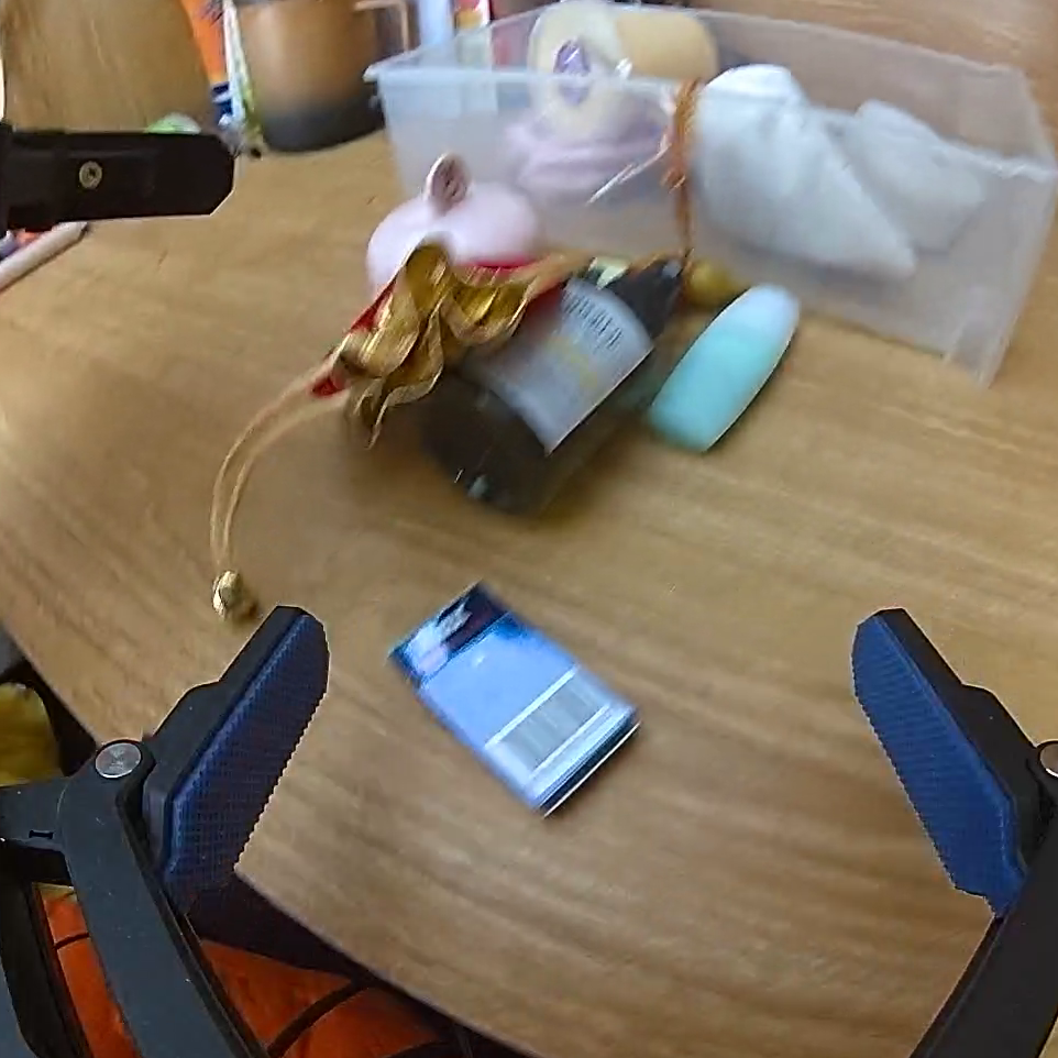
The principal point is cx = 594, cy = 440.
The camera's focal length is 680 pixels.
Q: Please state where the dark bottle is relative to the camera as three numbers (x, y, z) in m, using axes x right, y forward, z up.
A: [-0.007, 0.148, 0.009]
Q: Where is the small blue card packet located with respect to the camera? Answer as x, y, z in m, with axes x right, y forward, z up.
A: [-0.014, 0.125, -0.055]
Q: Camera-frame coordinates of the mint green tube (x right, y forward, z up), in m?
A: [0.039, 0.189, 0.018]
